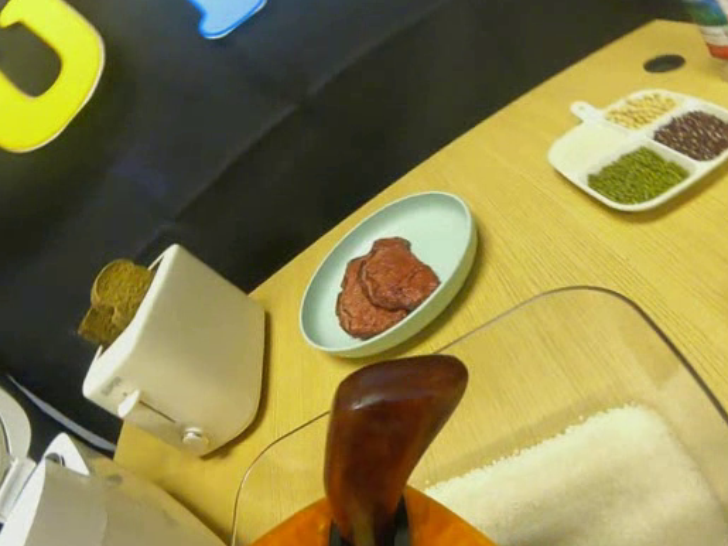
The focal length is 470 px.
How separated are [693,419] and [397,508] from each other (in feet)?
0.574

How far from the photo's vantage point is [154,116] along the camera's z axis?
0.634 meters

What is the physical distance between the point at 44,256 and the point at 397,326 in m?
0.744

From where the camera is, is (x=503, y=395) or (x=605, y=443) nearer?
(x=605, y=443)

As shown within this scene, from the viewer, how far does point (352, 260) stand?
1.668 ft

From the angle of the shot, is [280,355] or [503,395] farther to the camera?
[280,355]

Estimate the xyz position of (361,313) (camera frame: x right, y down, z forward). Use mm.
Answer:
(-3, 44, 441)

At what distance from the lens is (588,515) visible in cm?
17.9

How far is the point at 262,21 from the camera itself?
56.4 centimetres

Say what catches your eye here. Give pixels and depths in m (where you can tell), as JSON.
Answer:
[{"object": "wooden spoon", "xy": [383, 432], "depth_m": 0.091}, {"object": "clear container", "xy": [691, 391]}]

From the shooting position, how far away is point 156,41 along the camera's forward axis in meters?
0.562

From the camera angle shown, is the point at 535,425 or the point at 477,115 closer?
the point at 535,425

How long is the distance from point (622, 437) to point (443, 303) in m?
0.199

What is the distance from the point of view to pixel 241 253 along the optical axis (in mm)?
786

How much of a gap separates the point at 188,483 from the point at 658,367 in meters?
0.494

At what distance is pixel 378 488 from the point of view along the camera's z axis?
97mm

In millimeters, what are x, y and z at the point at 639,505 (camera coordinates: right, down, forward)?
(137, 127, 165)

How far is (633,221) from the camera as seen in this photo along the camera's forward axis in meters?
0.309
